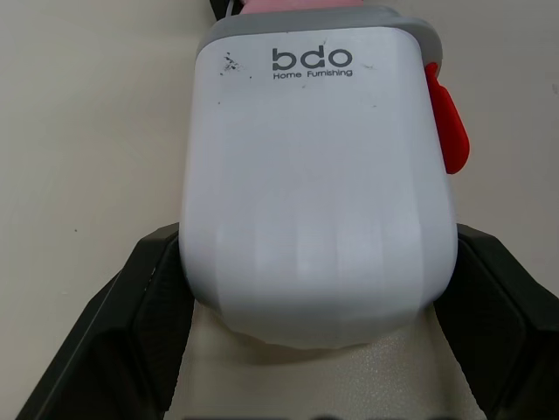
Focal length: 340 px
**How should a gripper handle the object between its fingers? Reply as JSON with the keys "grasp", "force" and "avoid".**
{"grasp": "hold the smooth white body from its left and right sides", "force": "gentle but firm", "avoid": "pressing on the red tab"}

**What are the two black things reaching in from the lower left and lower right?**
Gripper fingers

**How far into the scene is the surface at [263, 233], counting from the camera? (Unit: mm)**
Roughly 69 mm from the viewpoint.

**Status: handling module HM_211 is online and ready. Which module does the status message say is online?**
The module that is online is HM_211.

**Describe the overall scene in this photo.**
A white, rounded plastic item with a grey rim and a red tab on its right side sits between two dark gripper fingers. It is above a plain, pale surface, and part of something pink shows at the top edge of the photo.

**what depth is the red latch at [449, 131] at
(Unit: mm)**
About 96 mm from the camera.

